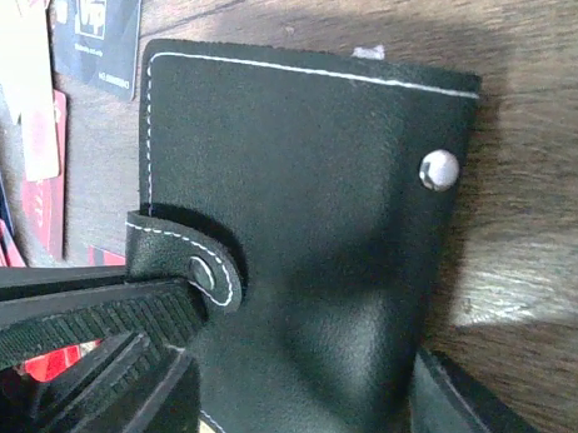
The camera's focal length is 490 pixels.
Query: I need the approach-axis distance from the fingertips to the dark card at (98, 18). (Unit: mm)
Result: About 134 millimetres, forward only.
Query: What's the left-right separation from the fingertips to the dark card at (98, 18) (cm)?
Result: Estimate: 8.3 centimetres to the left.
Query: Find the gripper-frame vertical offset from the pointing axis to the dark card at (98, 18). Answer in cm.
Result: You'd move 5.7 centimetres up.
